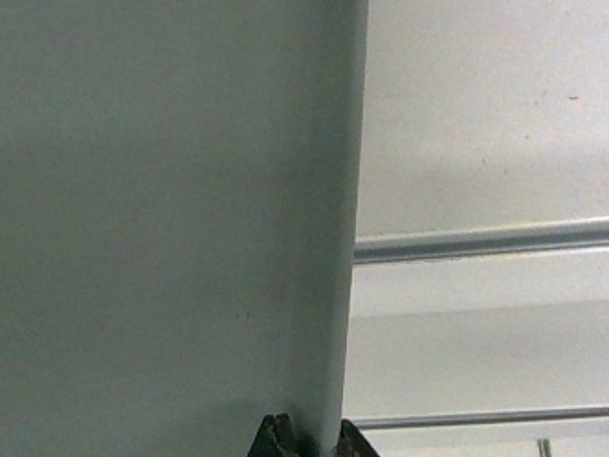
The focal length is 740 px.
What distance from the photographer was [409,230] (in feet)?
0.832

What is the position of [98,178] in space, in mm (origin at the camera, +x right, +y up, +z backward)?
(-35, 9, -124)

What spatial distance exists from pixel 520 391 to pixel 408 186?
0.358 meters

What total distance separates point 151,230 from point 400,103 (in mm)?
176

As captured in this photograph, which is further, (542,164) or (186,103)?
(542,164)

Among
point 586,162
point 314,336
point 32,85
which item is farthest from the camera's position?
point 586,162

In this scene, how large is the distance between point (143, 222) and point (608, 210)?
0.180 meters

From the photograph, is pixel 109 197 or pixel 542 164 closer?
pixel 109 197

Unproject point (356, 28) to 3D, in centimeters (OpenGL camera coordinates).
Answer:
(0.9, 3.5, -13.4)

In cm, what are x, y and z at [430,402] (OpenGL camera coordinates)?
(9.6, -13.5, -57.7)

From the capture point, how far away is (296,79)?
12.9cm

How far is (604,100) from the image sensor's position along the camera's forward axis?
0.887 ft

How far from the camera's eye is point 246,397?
0.108 meters

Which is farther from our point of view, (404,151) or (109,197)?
(404,151)

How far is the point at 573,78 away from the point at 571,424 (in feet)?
1.172

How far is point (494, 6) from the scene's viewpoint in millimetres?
296

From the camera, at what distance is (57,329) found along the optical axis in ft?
0.374

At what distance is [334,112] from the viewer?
127 mm

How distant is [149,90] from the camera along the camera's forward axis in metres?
0.130

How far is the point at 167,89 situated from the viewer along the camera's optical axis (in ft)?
0.426

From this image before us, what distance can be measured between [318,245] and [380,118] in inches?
6.55

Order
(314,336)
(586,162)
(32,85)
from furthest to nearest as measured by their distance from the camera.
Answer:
(586,162), (32,85), (314,336)

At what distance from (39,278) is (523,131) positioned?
196 millimetres
